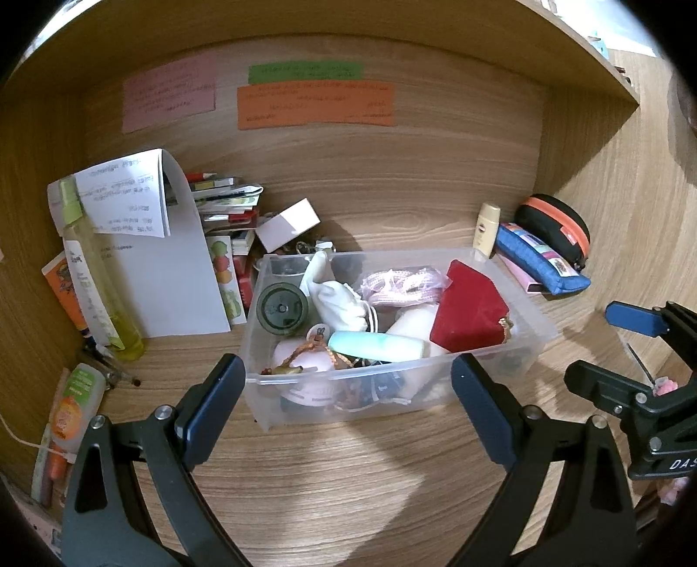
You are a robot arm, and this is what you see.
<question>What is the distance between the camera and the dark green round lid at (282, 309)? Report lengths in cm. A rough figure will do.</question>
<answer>About 20 centimeters.</answer>
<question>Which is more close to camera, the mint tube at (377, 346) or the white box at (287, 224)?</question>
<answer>The mint tube.</answer>
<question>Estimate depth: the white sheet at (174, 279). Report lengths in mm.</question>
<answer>About 242 millimeters.</answer>
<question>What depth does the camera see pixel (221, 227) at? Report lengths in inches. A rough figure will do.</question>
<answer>About 10 inches.</answer>
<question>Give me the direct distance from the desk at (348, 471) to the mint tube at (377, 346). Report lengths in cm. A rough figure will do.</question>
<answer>About 10 centimeters.</answer>
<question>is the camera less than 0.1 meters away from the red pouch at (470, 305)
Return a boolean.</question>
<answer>False</answer>
